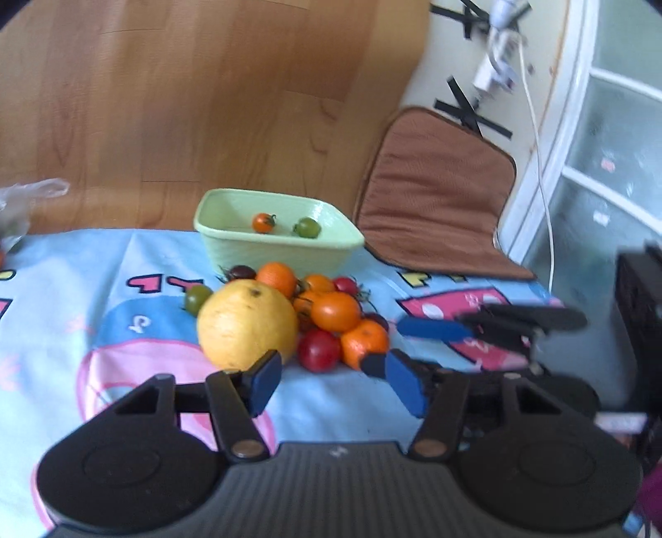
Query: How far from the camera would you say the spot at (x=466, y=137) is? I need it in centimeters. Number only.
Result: 47.5
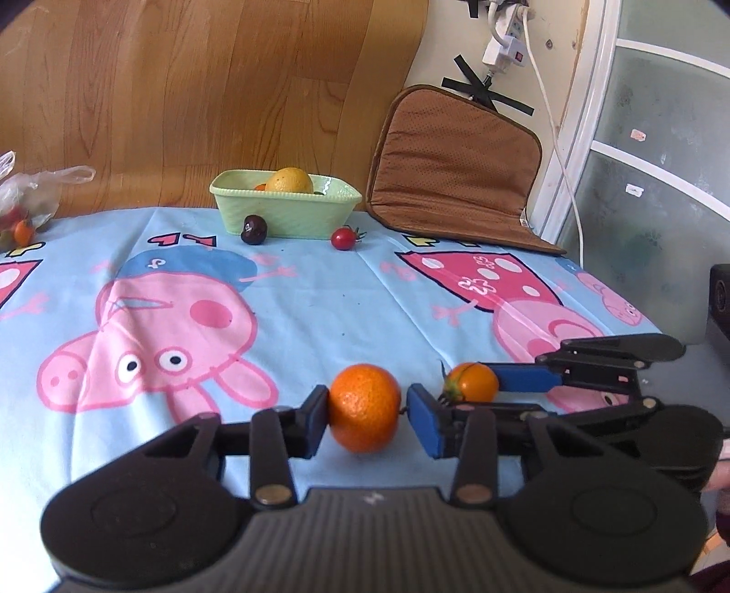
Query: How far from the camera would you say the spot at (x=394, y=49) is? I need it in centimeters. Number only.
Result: 39.4
